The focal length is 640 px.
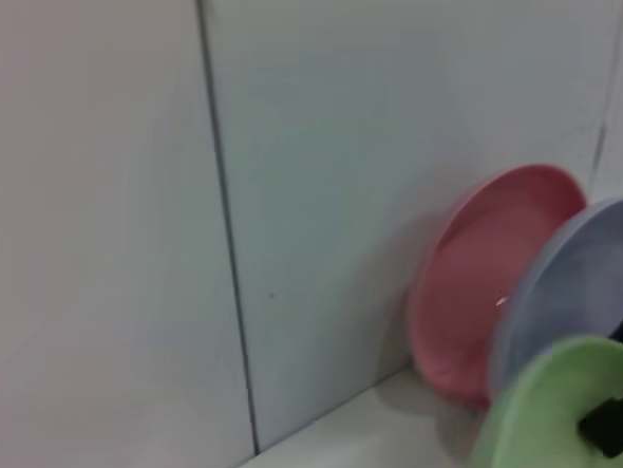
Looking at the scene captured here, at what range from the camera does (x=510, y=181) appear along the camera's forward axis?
1.624ft

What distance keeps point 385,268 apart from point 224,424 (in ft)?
0.565

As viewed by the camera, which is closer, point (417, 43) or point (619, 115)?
point (417, 43)

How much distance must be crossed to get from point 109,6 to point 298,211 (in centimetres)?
17.8

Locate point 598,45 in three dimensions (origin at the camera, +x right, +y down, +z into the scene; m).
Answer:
(0.256, -0.168, 0.582)

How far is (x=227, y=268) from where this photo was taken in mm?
414

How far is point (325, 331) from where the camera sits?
0.499 m

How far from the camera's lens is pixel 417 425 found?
52.1 centimetres

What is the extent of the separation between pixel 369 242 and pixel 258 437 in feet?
0.569

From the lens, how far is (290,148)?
0.407 metres

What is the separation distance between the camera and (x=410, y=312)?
47.6 cm

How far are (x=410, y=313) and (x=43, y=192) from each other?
270 millimetres

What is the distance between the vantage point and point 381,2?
1.326 feet

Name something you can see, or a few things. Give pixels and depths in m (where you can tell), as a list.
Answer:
- pink plate (474, 289): 0.526 m
- lavender plate (553, 301)
- pale wall (347, 142): 0.435 m

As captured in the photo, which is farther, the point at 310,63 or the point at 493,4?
the point at 493,4

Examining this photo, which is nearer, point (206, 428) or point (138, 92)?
point (138, 92)

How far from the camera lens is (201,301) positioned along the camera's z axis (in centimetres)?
41.1

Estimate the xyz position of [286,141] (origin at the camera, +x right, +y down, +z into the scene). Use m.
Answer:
(-0.016, -0.058, 0.402)
